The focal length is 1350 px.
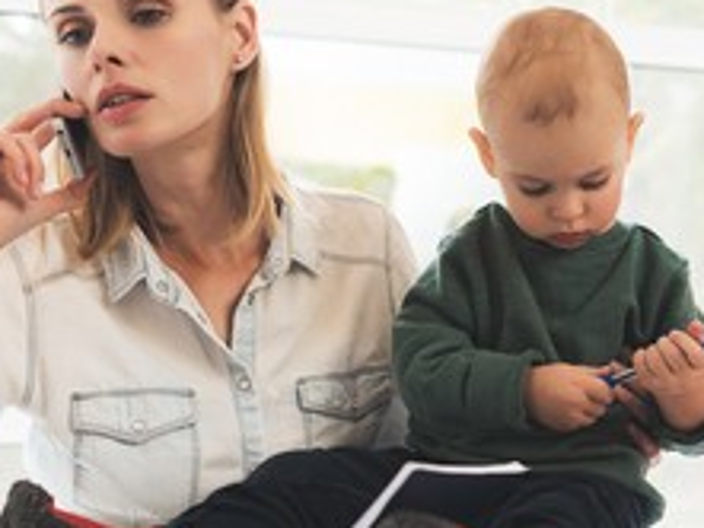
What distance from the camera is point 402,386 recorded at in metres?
1.29

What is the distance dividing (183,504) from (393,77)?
1397mm

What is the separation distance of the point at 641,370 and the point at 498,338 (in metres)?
0.19

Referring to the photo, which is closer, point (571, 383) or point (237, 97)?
point (571, 383)

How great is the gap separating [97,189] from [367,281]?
0.96ft

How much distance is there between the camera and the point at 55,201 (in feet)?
4.34

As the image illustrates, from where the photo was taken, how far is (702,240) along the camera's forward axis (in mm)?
2749

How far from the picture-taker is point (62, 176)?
1.41 metres

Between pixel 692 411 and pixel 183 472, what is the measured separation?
1.61 ft

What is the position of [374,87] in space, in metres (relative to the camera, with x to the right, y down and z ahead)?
(0.04, -0.34, 2.58)

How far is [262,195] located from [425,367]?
296 millimetres

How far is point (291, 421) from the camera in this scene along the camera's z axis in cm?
136

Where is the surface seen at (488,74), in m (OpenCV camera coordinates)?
(0.14, -0.19, 1.35)

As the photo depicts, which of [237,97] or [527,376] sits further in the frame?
[237,97]

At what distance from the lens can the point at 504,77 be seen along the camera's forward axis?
1.33 m

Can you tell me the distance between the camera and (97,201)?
1.40 metres

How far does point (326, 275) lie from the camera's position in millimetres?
1434

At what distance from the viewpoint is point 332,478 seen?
124cm

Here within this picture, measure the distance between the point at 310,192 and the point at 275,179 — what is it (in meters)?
0.08

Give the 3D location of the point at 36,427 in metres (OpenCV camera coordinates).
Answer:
(-0.31, 0.16, 1.40)

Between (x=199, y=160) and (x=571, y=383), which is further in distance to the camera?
(x=199, y=160)
